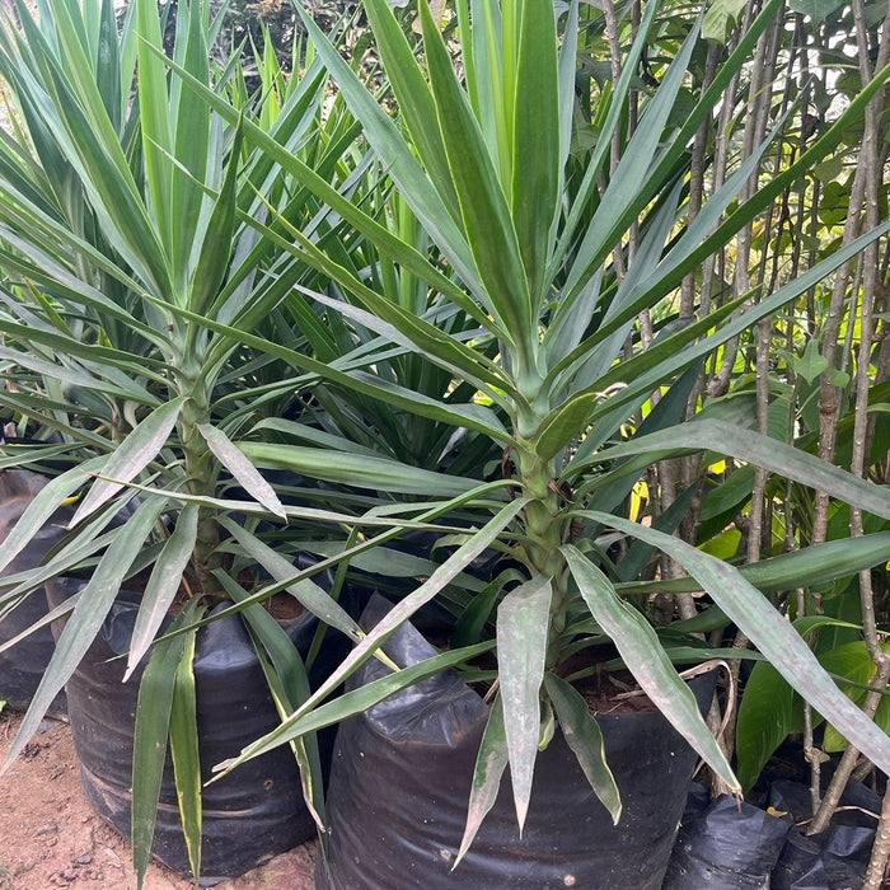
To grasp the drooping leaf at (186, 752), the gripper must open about 0.04m.
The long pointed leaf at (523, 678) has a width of 0.04m.
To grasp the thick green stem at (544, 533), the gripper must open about 0.05m.
